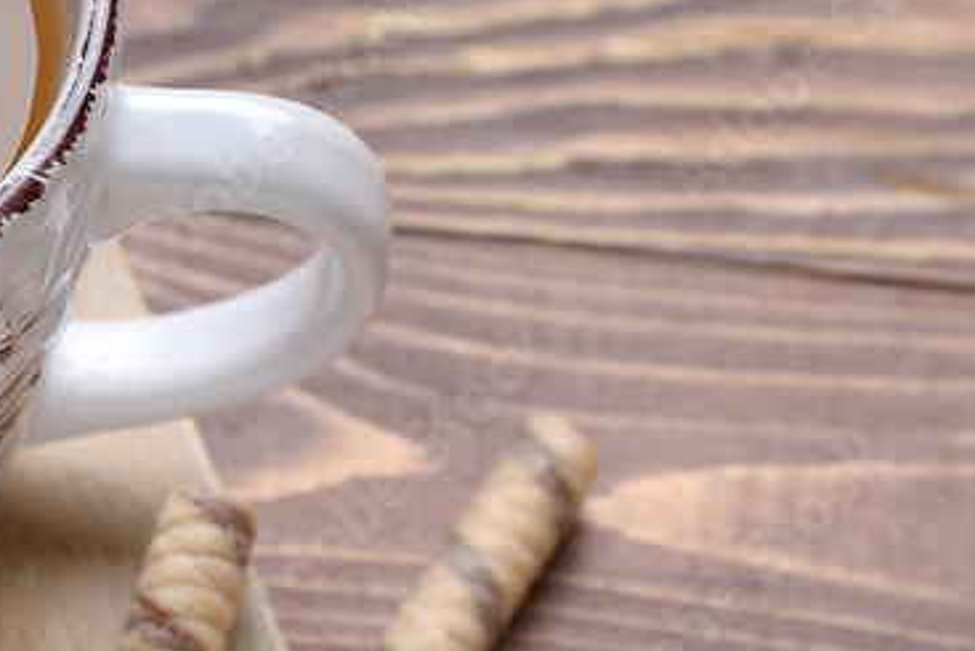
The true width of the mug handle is 0.033 meters.
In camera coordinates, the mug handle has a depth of 0.400 meters.
